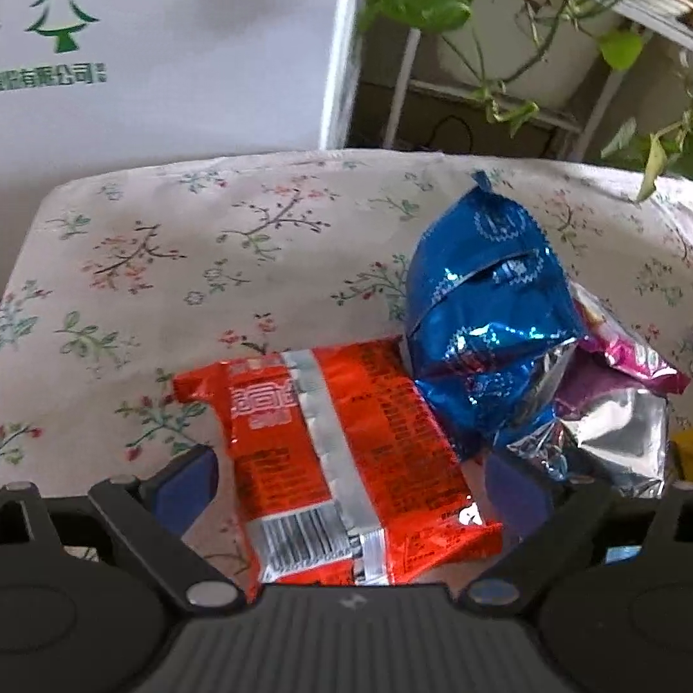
(1) Teleop here, how wide is the blue foil bag so I can set the jaws (metres)? Format: JSON
Solution: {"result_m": 0.063}
